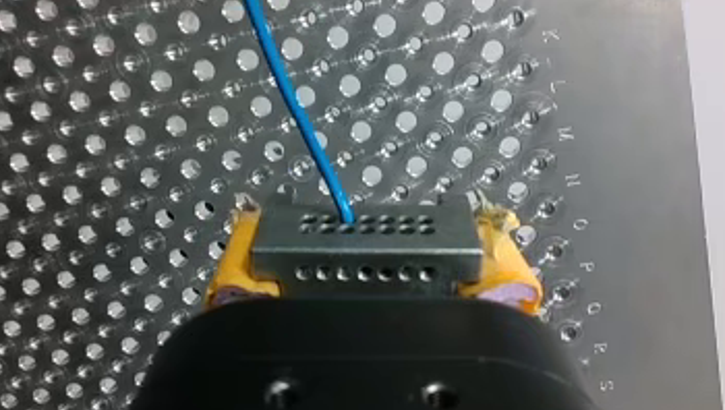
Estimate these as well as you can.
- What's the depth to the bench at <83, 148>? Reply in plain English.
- I'd estimate 28.7 centimetres.
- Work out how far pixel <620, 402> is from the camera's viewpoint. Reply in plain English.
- 29.4 centimetres.
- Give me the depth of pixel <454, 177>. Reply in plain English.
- Estimated at 27.0 centimetres.
